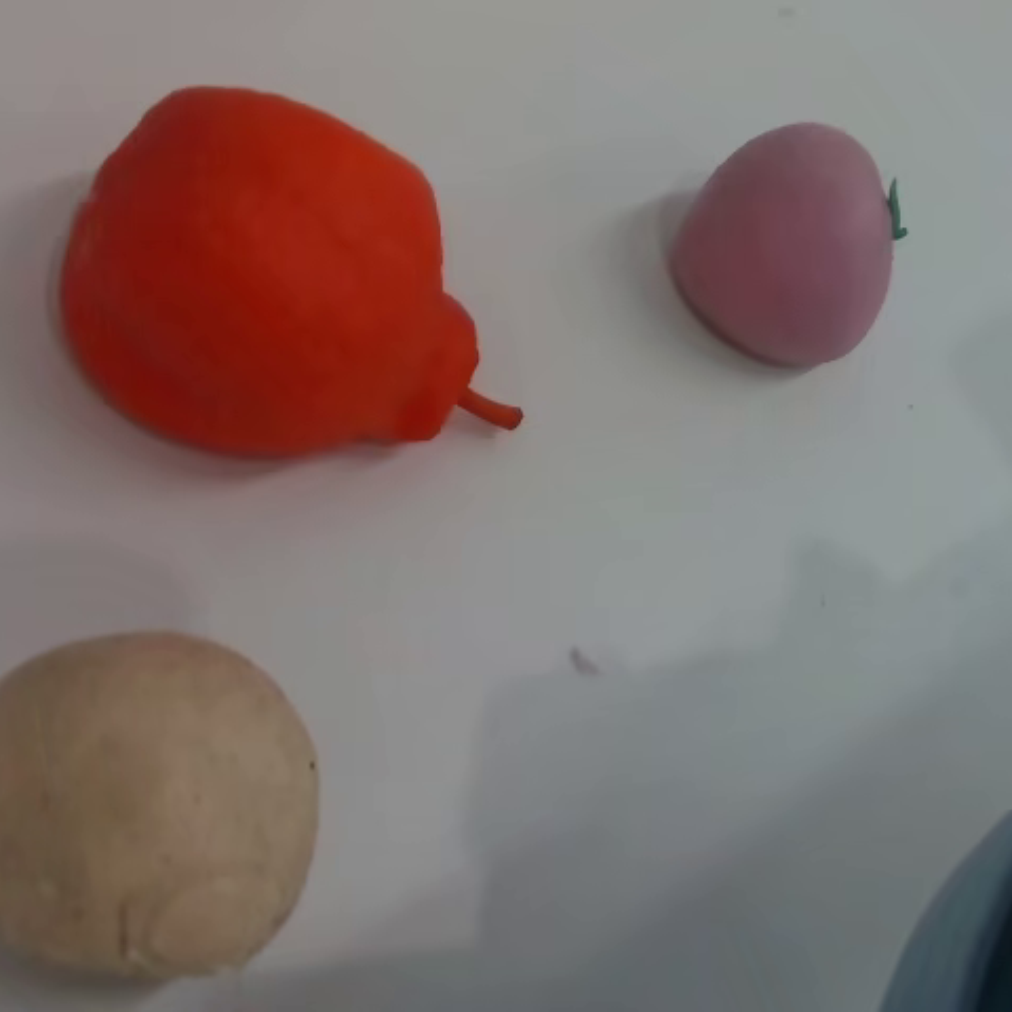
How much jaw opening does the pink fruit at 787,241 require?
2.2 inches
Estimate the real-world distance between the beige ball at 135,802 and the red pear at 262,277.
3.9 inches
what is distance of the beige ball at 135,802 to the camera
8.0 inches
